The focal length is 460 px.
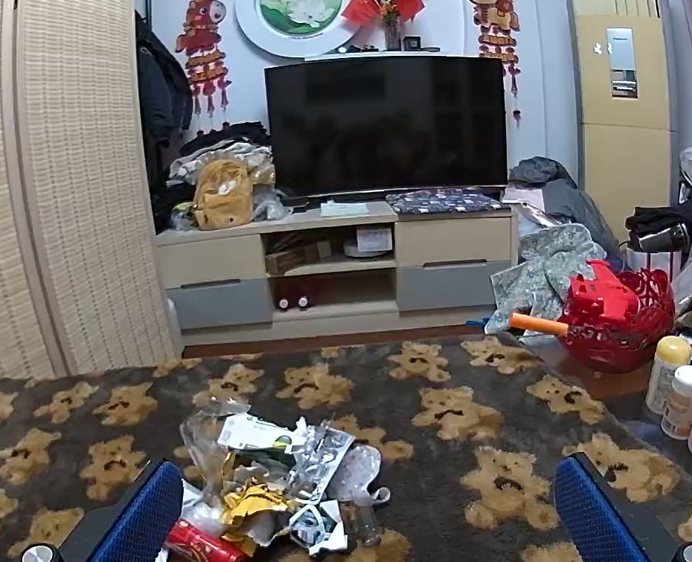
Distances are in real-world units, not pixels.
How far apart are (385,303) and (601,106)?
133.2cm

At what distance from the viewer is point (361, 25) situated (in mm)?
1985

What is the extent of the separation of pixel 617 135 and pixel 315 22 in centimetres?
149.5

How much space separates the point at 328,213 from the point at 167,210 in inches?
28.57

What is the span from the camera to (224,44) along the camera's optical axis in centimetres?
200.5

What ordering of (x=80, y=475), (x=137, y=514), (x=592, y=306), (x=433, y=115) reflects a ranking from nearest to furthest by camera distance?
(x=137, y=514) < (x=80, y=475) < (x=592, y=306) < (x=433, y=115)

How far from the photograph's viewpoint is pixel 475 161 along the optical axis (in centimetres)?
202.1

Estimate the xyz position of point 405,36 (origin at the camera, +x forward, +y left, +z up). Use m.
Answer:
(2.005, -0.277, 1.204)

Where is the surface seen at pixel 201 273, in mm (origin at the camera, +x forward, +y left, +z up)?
(1770, 577, 38)

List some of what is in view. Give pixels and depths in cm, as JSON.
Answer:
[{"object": "red can", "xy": [203, 548], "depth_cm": 33.3}, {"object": "red basket", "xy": [620, 314], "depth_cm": 60.2}]

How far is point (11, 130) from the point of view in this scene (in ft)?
2.409

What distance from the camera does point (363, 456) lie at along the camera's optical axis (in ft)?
1.456

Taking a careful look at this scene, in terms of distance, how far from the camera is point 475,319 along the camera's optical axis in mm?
1820

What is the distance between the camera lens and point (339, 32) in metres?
1.990

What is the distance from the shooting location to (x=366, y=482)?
0.416 metres

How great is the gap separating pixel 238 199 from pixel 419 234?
721mm

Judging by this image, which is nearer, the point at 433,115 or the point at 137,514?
the point at 137,514
